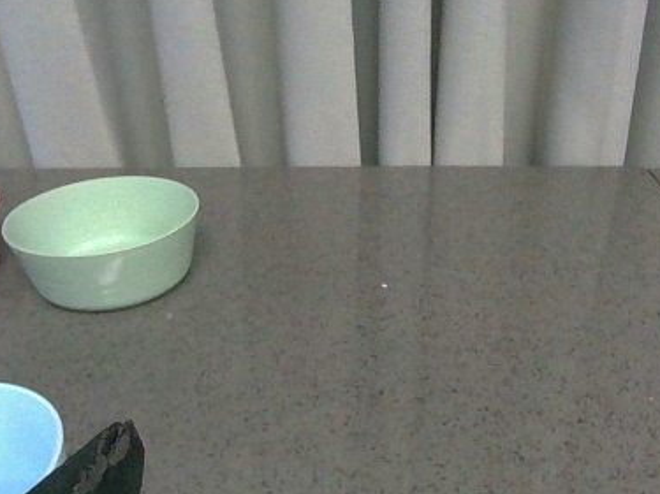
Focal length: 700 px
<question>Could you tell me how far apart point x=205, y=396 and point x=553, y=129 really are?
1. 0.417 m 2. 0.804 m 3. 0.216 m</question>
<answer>1</answer>
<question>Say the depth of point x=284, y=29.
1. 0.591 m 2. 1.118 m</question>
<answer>1</answer>
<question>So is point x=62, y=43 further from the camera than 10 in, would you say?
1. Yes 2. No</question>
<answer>1</answer>
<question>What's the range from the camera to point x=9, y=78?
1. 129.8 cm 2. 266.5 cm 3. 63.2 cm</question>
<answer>3</answer>
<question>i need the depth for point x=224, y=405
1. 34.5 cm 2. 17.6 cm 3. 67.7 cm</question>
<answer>1</answer>
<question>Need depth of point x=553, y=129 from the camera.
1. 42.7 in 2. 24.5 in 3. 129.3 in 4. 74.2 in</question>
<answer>2</answer>
